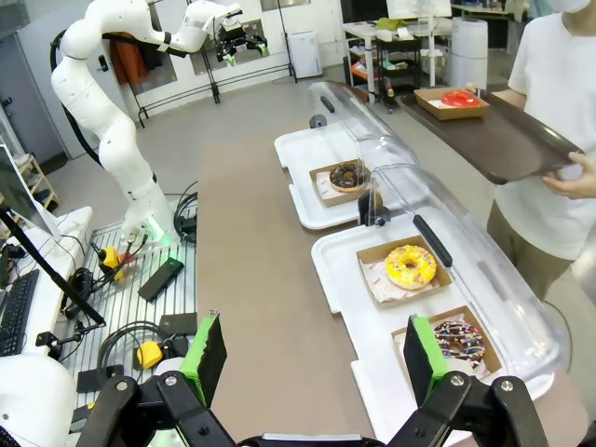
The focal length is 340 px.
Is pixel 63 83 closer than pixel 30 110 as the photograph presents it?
Yes

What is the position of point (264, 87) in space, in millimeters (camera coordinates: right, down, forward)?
(-409, -1748, 3854)

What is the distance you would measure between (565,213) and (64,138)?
4.74 m

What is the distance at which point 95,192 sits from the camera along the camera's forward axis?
2.75 m

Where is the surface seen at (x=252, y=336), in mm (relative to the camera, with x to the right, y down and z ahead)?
(-82, 189, 582)

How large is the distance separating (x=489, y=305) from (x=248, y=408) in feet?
1.26

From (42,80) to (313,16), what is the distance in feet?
11.22

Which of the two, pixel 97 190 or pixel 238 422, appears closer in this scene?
pixel 238 422

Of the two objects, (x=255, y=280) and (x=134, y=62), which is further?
(x=134, y=62)

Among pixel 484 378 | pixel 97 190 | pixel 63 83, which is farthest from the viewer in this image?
pixel 97 190

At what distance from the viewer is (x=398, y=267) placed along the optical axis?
59.3 cm

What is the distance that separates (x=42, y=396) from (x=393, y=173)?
2.036 ft

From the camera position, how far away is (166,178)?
2659 mm

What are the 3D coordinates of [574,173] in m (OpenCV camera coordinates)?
(0.531, -0.110, 0.491)

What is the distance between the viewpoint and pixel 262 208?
83.9 cm

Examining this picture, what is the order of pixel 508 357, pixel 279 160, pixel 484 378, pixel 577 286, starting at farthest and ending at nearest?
pixel 577 286, pixel 279 160, pixel 484 378, pixel 508 357

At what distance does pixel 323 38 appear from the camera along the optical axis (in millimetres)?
3764

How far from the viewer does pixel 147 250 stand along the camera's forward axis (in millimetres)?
1003

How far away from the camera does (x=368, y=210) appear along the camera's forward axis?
675 mm

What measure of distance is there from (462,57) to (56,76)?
324.9cm

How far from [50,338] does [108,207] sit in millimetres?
2057

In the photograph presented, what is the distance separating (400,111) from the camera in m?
2.97

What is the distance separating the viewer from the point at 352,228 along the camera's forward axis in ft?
2.28
